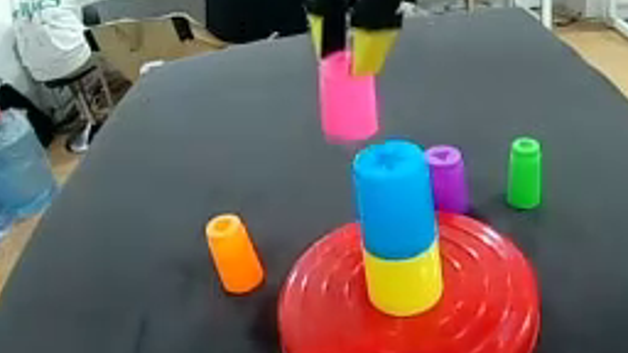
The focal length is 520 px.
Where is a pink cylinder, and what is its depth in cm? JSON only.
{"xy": [349, 96], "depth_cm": 34.8}
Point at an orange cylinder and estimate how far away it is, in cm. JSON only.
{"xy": [234, 256], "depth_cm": 36.0}
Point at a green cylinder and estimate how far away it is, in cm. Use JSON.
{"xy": [523, 194], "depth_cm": 40.4}
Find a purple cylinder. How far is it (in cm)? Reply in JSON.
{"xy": [447, 170], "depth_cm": 38.6}
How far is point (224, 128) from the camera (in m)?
0.608
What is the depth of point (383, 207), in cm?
26.7
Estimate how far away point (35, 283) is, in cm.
40.5
